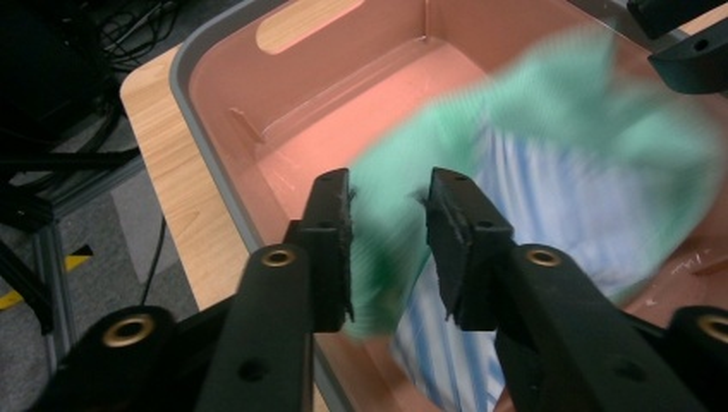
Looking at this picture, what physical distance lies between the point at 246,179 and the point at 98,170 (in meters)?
1.38

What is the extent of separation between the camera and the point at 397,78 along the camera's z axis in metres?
0.28

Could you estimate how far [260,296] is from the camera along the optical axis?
0.207ft

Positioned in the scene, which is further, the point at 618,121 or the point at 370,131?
the point at 370,131

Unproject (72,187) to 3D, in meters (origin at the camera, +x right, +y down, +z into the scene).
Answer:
(-1.002, -0.060, 1.276)

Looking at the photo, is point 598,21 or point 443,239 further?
point 598,21

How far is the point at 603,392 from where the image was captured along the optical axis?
0.04 m

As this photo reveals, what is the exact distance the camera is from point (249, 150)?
0.875 ft

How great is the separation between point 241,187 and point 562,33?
0.18 metres

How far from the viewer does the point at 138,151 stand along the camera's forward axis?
127.0 centimetres

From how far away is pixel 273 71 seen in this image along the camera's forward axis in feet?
0.82

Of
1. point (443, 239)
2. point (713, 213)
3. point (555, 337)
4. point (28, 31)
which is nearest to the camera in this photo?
point (555, 337)

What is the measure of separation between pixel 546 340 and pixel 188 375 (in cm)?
5.9

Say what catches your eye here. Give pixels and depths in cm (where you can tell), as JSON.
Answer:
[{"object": "cloth", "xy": [548, 172]}, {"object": "sharp bin", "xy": [344, 110], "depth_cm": 27.5}, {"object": "green hem", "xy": [378, 258]}]

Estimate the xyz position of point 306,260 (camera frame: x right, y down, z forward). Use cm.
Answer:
(-1.1, 1.1, 7.3)

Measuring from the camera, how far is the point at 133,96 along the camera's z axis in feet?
1.10

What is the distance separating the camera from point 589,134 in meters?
0.19

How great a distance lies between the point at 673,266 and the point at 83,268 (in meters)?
1.40
